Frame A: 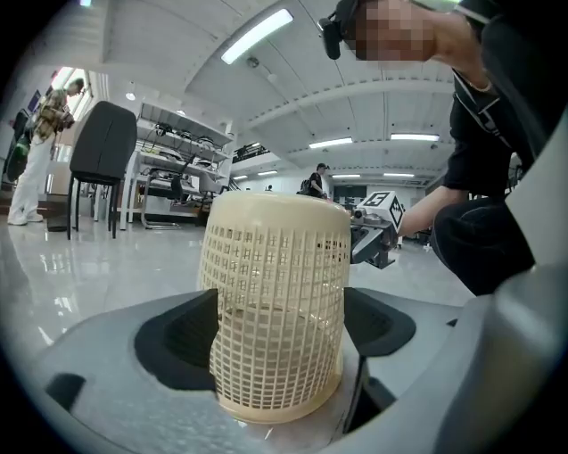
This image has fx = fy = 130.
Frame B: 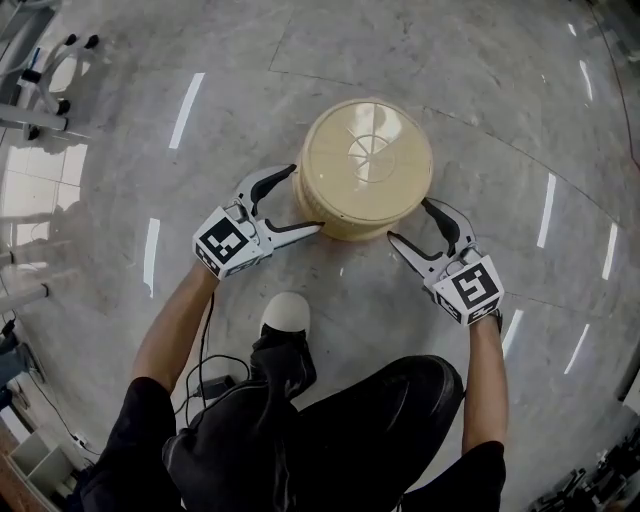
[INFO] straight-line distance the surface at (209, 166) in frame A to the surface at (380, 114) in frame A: 3.84 m
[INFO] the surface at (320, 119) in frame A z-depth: 2.77 m
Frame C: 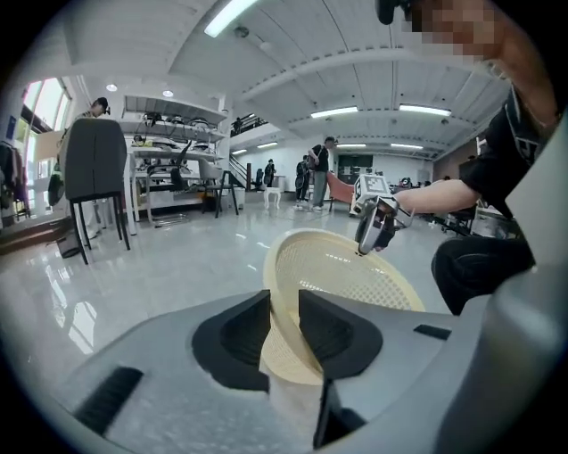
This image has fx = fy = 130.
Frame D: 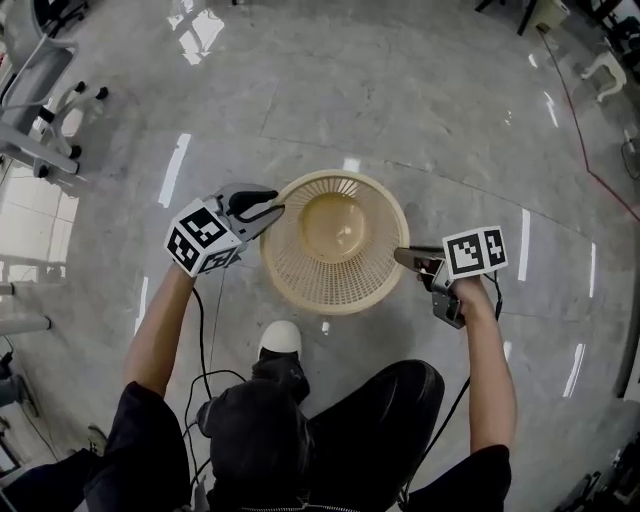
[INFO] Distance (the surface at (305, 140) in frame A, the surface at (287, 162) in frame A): 1.40 m
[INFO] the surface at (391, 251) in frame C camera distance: 0.87 m
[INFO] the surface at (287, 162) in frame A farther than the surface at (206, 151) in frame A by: 2.98 m
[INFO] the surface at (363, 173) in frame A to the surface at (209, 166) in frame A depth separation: 3.00 m
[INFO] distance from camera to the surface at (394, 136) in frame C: 3.70 m
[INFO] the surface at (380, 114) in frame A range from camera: 2.10 m
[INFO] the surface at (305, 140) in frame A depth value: 3.81 m
